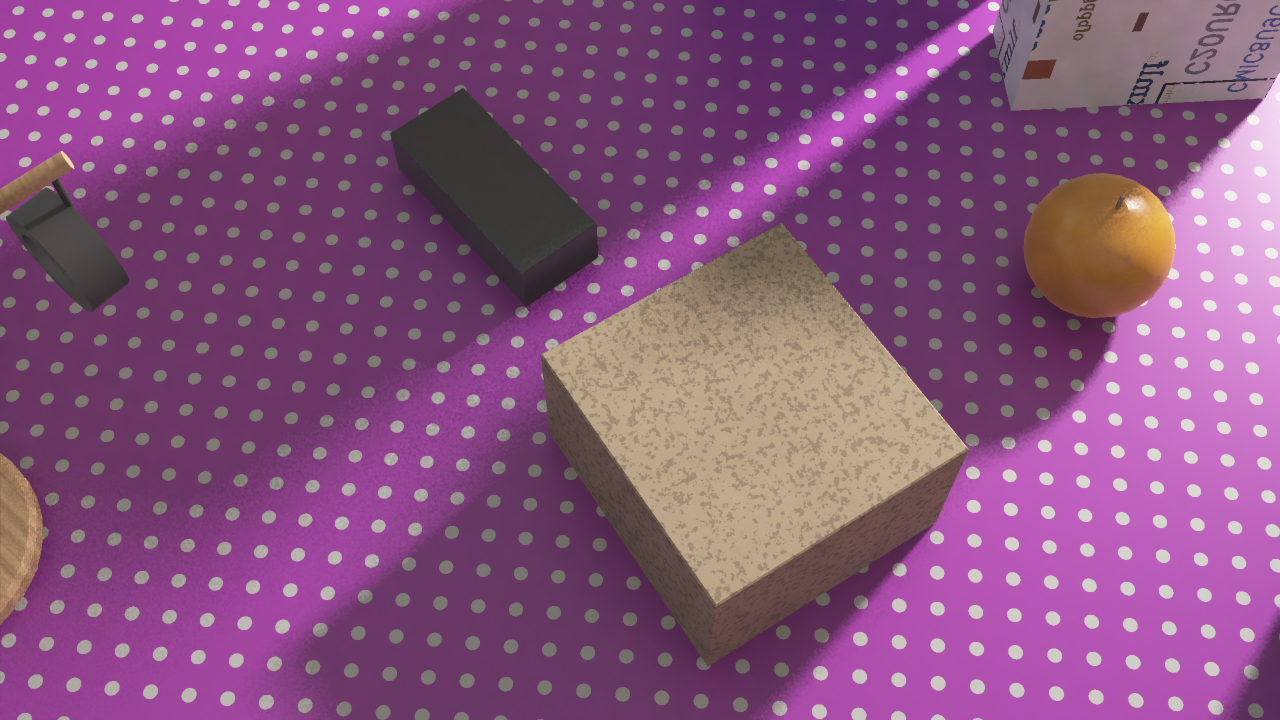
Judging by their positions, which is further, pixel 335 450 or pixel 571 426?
pixel 335 450

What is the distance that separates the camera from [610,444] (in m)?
0.656

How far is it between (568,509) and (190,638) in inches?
7.48

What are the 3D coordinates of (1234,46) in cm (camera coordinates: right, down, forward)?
(32.8, -17.3, 81.4)

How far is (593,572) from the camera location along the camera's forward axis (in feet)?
2.353

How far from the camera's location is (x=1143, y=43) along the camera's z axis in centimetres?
80.7

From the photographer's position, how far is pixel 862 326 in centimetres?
68.5

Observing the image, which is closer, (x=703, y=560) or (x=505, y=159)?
(x=703, y=560)

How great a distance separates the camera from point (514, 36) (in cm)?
88.0

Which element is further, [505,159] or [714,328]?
[505,159]

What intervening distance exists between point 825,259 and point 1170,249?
0.580 feet

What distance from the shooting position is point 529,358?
0.775 meters

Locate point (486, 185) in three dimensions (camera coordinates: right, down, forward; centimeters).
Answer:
(-8.2, -9.3, 78.8)

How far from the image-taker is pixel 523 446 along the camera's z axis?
2.461 ft

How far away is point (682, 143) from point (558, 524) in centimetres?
24.2

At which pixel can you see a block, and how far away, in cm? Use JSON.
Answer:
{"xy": [495, 196], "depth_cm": 78.4}

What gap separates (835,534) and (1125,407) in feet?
0.693

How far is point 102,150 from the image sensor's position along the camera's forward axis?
84.0cm
